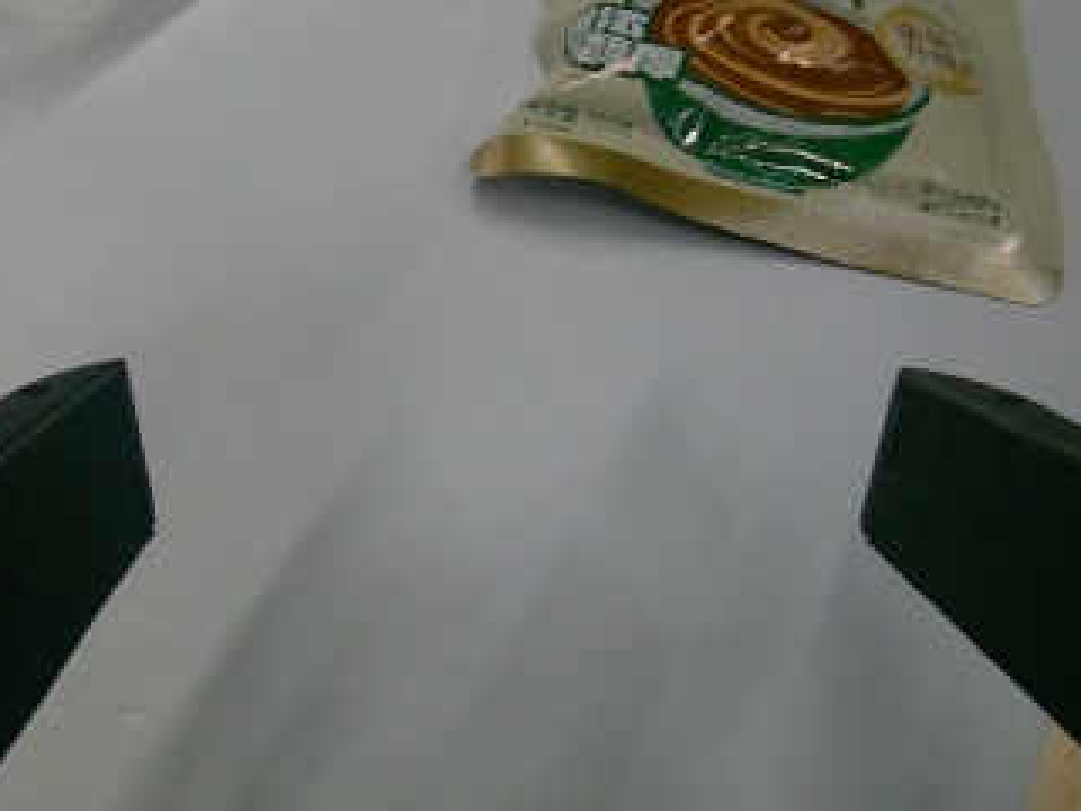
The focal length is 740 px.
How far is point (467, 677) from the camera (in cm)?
11.9
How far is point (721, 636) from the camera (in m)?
0.122
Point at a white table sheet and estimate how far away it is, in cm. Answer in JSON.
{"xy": [508, 589], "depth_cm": 12.6}
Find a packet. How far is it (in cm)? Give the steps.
Pixel: (815, 123)
Edges: (539, 50), (1045, 158)
Span in the image = √((1045 − 539)² + (158 − 50)²) = 517 px
Real span ≈ 12.0 cm
Depth = focal length × real span ÷ span in the image = 740 × 12.0 ÷ 517 = 17.2 cm
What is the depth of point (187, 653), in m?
0.122
